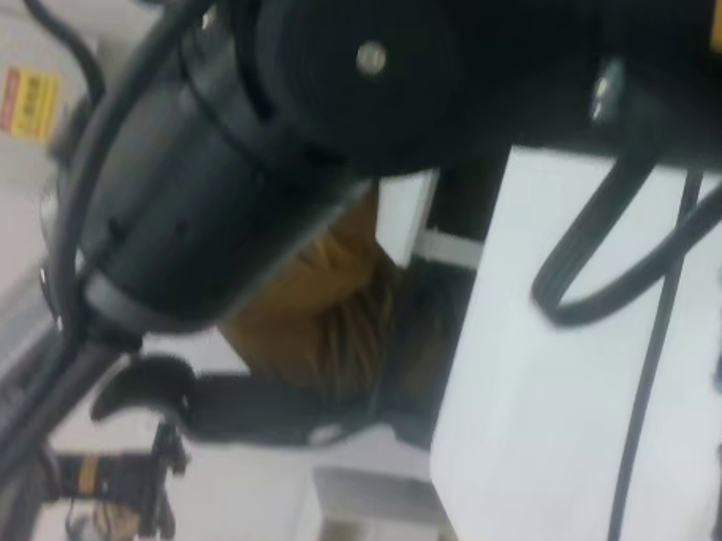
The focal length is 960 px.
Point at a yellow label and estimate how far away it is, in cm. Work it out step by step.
Position in the image: (29, 103)
Edges: (22, 137), (37, 71)
Apparent span = sqrt((37 - 22)^2 + (137 - 71)^2) = 68 px
Real span ≈ 21.9 cm
Depth = focal length * real span / apparent span = 960 * 21.9 / 68 = 309.2 cm
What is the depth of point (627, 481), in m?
0.53
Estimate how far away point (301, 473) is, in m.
3.42
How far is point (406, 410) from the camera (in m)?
2.13
